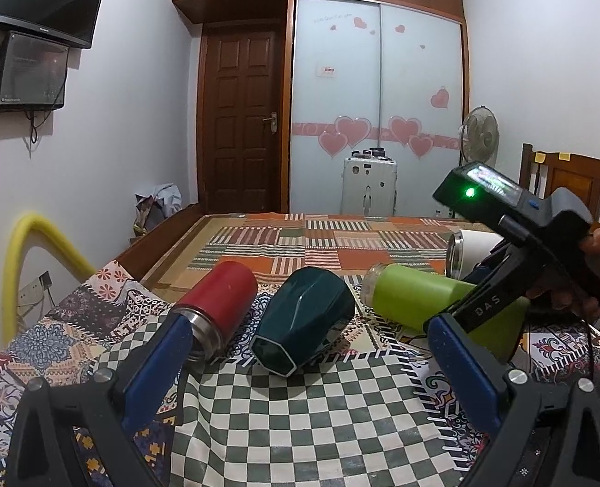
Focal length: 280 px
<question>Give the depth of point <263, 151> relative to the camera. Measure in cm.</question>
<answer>265.0 cm</answer>
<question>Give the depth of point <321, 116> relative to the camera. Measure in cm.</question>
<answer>201.5 cm</answer>
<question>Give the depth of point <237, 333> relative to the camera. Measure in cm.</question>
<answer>28.1 cm</answer>
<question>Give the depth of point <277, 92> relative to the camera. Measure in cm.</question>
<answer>243.9 cm</answer>
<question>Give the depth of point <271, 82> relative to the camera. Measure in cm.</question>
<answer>240.5 cm</answer>
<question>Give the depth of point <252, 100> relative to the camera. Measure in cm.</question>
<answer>247.2 cm</answer>
